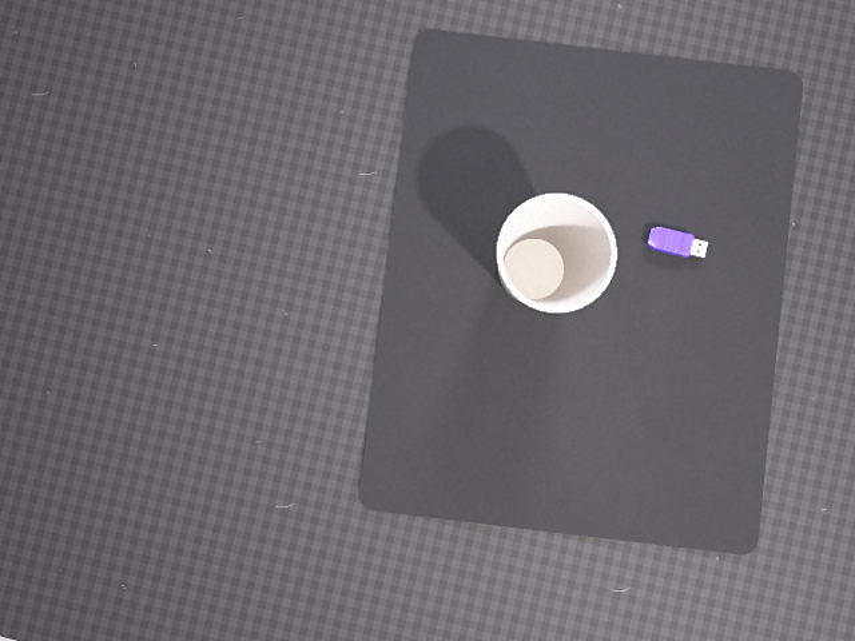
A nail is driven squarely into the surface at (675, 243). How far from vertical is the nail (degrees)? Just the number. 1
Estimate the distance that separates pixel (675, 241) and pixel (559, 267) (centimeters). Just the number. 8.8
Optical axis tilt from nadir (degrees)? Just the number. 2
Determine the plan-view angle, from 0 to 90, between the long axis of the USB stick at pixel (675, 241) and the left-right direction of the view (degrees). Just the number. 14
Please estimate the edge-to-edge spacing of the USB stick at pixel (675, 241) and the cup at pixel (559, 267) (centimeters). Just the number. 6.0
